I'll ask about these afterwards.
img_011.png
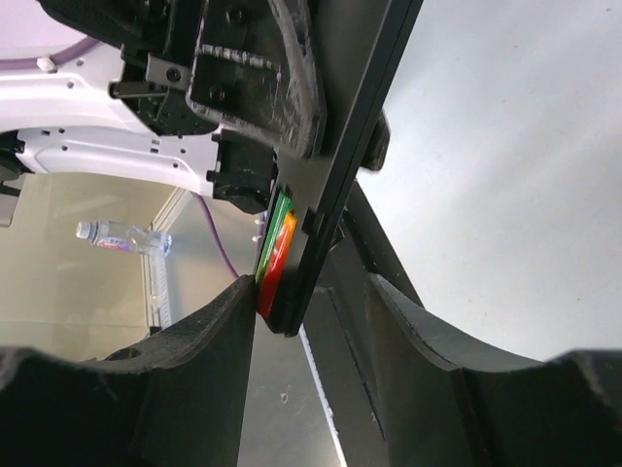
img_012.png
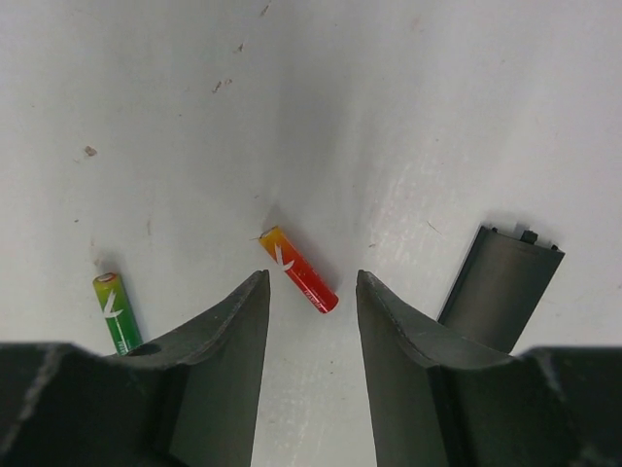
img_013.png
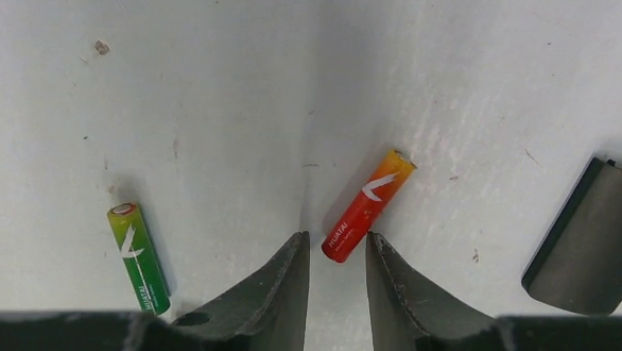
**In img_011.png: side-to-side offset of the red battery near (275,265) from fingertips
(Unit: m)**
left by 0.013 m

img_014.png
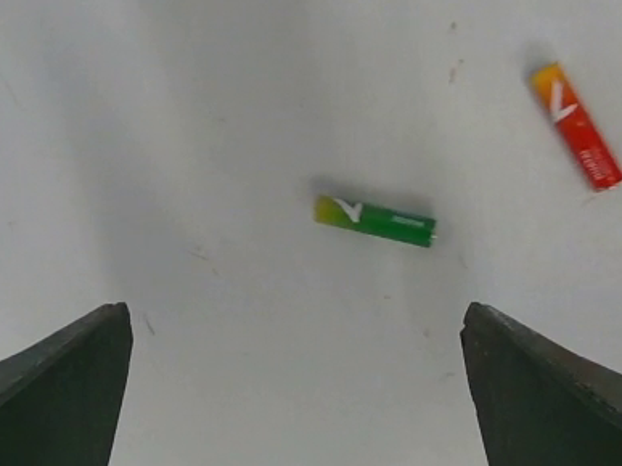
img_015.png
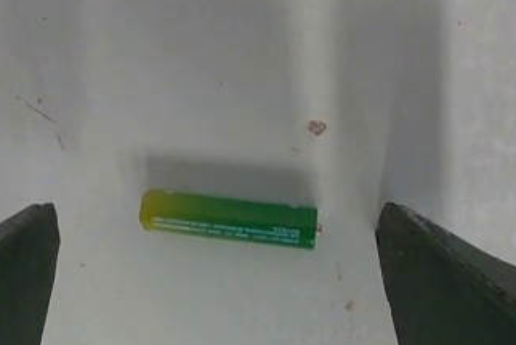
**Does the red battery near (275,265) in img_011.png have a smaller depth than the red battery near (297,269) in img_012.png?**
yes

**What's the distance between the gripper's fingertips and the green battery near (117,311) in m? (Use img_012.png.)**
0.086 m

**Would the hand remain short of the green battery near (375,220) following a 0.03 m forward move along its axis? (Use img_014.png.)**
yes

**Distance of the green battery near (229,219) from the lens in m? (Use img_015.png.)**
0.154 m

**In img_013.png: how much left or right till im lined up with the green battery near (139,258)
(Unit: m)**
left by 0.069 m

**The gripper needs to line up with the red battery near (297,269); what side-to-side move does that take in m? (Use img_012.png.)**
left by 0.006 m

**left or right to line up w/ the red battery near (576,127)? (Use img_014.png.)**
right

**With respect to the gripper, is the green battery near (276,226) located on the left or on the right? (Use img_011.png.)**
left

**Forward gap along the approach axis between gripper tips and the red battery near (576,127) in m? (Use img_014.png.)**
0.072 m

